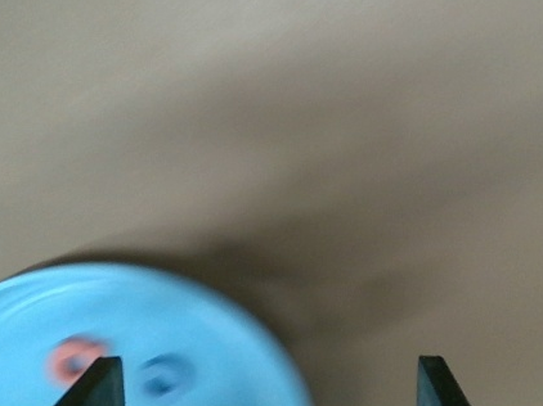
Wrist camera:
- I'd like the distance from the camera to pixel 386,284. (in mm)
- 254 millimetres.
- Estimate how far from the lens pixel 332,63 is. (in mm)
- 223 millimetres.
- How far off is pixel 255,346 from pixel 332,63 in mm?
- 138 millimetres.
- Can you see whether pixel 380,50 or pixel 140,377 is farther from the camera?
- Pixel 140,377.
